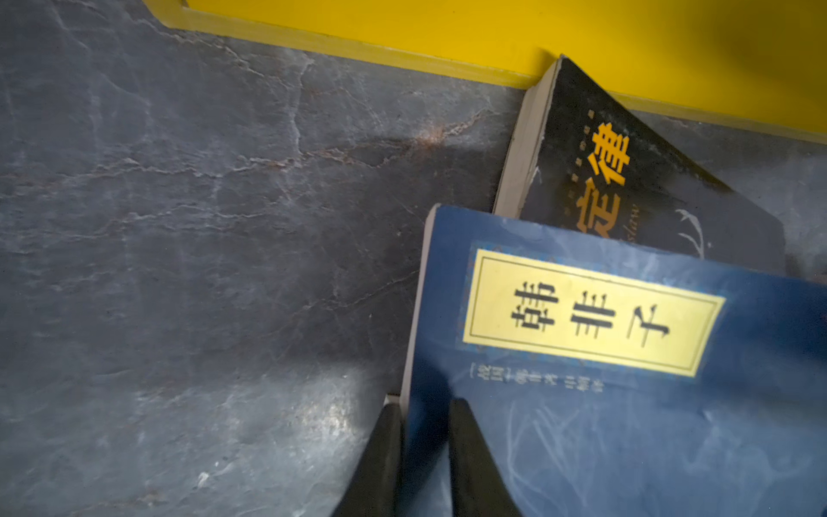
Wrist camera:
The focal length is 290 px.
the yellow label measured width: 29mm.
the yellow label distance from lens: 99mm.
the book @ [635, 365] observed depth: 105mm.
